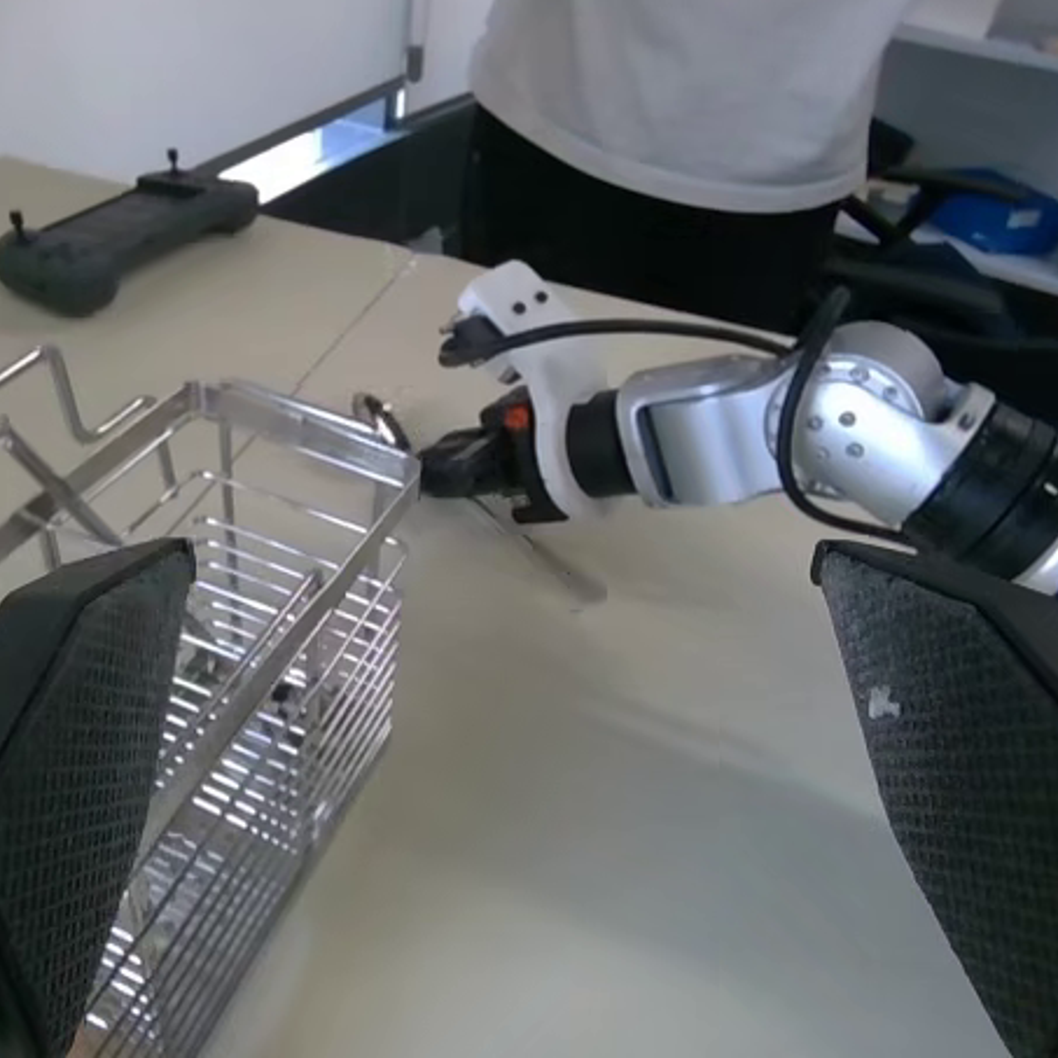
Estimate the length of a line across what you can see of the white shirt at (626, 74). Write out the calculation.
Real size ~ 35.8 cm
Edges: (472, 74), (874, 74)
Apparent size = 874 - 472 = 402 px
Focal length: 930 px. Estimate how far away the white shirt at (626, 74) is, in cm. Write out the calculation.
Depth = focal length * real size / apparent size = 930 * 35.8 / 402 = 82.8 cm
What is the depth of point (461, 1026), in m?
0.274
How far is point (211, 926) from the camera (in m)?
0.274
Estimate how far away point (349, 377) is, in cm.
56.7
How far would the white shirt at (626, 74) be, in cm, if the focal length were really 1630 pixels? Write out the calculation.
Depth = focal length * real size / apparent size = 1630 * 35.8 / 402 = 145.2 cm
